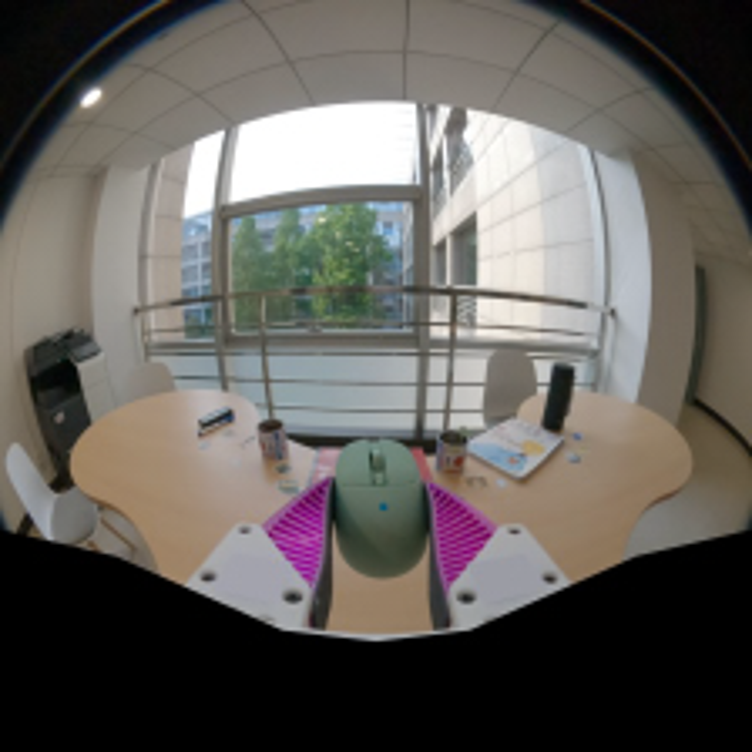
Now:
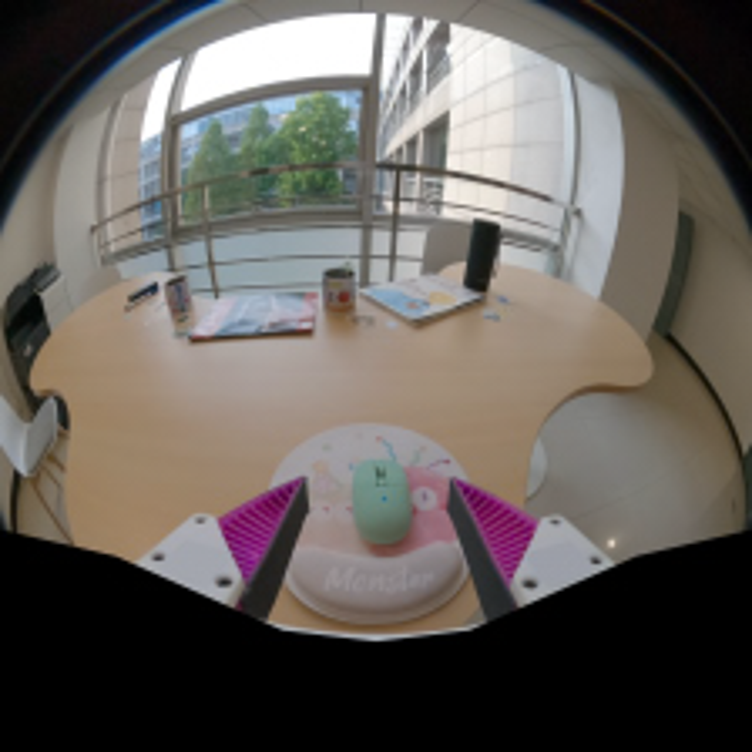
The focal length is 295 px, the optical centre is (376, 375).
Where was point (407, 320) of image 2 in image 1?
[514, 478]
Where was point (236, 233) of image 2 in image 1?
[293, 352]
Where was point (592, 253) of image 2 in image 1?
[629, 352]
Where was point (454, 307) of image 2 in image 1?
[546, 456]
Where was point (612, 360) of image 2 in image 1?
[663, 471]
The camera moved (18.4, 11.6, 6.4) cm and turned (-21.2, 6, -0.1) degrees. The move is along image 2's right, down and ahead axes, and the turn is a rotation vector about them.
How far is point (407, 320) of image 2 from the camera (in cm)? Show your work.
Same point in image 1: (514, 478)
Lens distortion: too large to triangulate
Estimated depth ≈ 61.1 cm
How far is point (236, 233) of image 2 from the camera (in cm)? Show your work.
Same point in image 1: (293, 352)
Lens distortion: too large to triangulate
Estimated depth ≈ 171.4 cm
